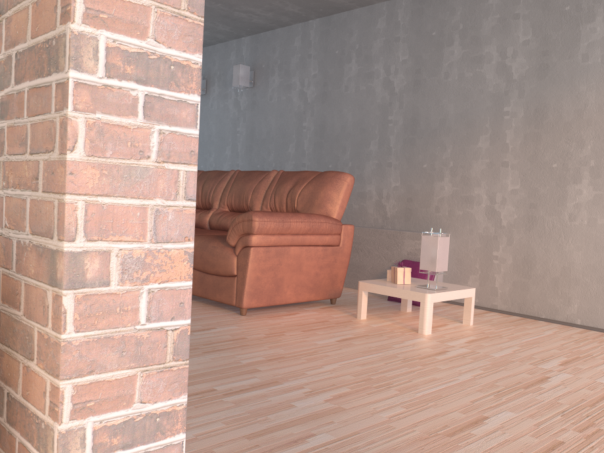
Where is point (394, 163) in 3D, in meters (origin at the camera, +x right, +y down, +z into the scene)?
(0.78, -0.53, 4.91)

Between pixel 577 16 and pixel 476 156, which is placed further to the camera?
pixel 476 156

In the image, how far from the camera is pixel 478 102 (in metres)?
4.35

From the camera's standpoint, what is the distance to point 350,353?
2.84 metres

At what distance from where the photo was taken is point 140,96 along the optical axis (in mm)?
825

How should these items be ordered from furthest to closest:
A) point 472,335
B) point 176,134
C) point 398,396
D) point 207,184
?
point 207,184 → point 472,335 → point 398,396 → point 176,134

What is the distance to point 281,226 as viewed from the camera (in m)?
3.61

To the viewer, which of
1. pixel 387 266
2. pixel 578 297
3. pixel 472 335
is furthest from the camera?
pixel 387 266

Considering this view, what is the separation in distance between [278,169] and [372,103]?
52.1 inches

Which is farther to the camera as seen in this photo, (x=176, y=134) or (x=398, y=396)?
(x=398, y=396)

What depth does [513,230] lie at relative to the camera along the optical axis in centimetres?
414

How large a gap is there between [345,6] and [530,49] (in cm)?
180

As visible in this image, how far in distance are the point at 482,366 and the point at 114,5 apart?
7.97ft

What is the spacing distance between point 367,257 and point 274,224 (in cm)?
152

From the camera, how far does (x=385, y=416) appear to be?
6.60 ft

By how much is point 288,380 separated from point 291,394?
18 centimetres

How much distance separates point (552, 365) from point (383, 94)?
289 centimetres

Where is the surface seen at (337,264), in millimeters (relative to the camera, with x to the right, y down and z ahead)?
(252, 270, 4081)

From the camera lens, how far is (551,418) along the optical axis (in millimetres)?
2070

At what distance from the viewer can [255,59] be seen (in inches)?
246

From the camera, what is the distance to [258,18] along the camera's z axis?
224 inches

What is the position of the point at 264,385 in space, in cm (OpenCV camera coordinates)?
(-15, 63, 229)

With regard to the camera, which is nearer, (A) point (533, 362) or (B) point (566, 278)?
(A) point (533, 362)
